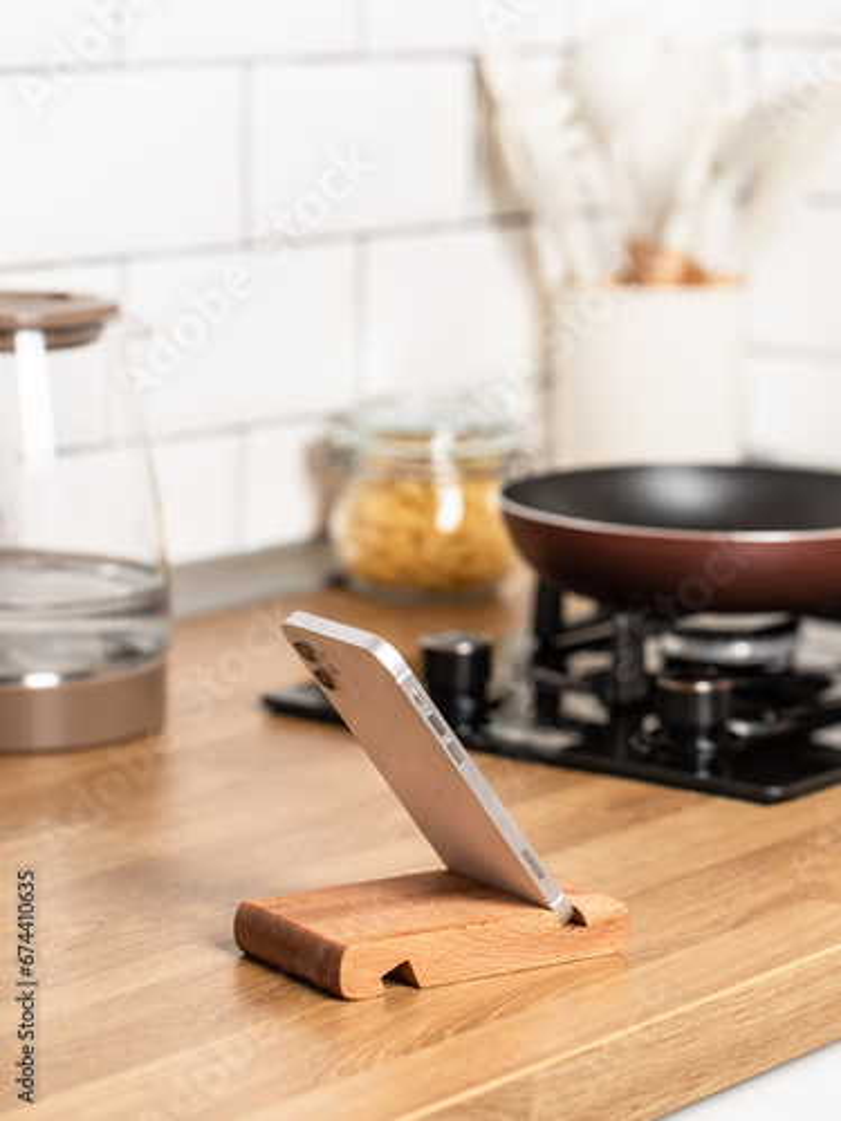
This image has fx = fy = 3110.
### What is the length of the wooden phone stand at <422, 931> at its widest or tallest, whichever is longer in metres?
approx. 0.14 m

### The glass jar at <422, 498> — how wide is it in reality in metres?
approx. 0.10 m

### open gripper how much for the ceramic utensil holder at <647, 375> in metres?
approx. 0.12 m

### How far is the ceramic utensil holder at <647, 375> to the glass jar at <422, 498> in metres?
approx. 0.19 m

